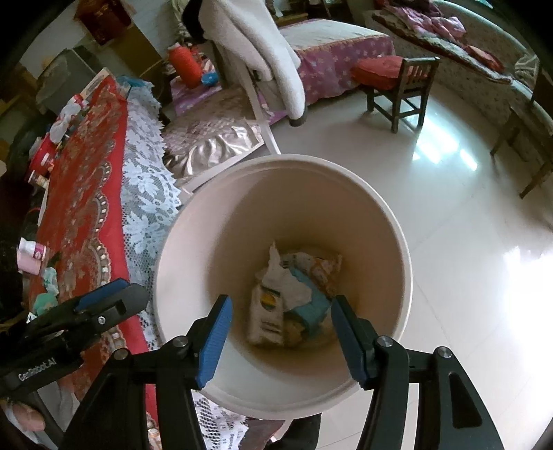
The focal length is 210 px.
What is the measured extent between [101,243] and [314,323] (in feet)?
1.203

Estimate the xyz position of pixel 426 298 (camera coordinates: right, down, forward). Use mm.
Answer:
(612, 215, 710)

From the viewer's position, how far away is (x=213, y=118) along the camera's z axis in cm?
67.8

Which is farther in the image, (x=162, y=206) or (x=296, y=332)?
(x=162, y=206)

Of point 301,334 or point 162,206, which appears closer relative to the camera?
point 301,334

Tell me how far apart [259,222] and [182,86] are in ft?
4.560

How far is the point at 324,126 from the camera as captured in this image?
1.107m

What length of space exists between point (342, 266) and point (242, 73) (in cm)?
57.2

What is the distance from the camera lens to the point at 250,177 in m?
0.241

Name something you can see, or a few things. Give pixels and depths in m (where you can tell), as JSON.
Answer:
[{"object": "white chair", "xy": [252, 99], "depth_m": 0.561}, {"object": "cream round trash bin", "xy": [214, 242], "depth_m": 0.302}, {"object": "red cushion", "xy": [377, 72]}]

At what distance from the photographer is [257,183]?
25.1 cm

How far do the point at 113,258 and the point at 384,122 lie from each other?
1.409 m

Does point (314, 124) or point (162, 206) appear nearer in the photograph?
point (162, 206)

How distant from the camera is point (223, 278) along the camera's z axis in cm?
34.1

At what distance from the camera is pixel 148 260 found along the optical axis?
0.275 m

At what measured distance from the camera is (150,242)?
300 millimetres

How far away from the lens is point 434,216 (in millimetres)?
795

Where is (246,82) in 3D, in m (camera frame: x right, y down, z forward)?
(-0.094, -0.483, 0.487)
